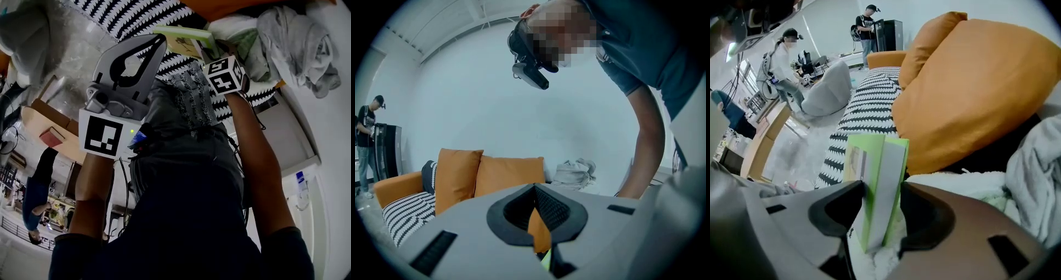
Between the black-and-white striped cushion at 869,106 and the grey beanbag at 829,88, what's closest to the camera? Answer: black-and-white striped cushion
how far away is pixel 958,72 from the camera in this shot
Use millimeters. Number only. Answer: 126
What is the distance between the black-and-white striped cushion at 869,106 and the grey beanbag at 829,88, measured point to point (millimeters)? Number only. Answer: 672
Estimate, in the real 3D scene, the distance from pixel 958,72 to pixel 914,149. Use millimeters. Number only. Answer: 184
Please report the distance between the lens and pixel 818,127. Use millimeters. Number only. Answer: 962
